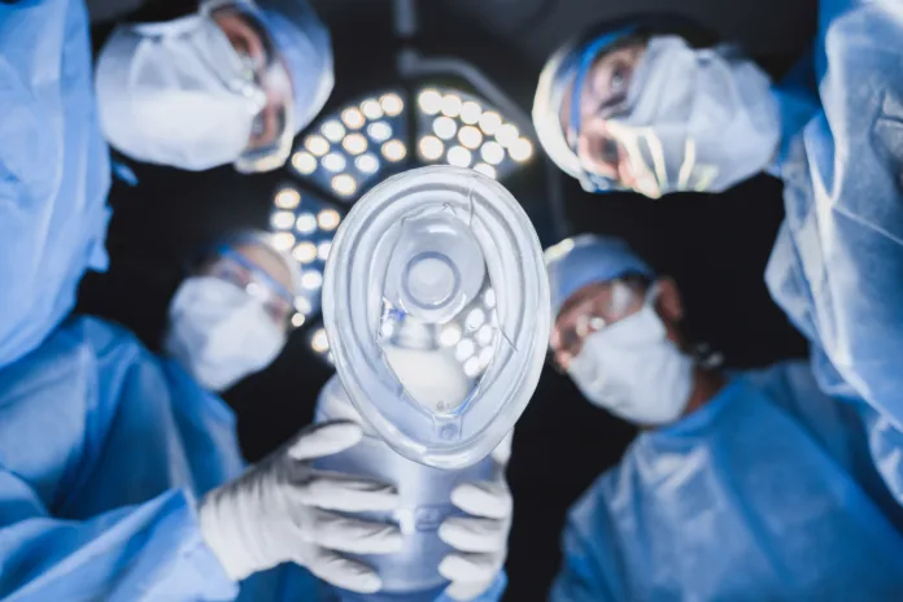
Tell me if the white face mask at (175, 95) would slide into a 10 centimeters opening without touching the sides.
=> No.
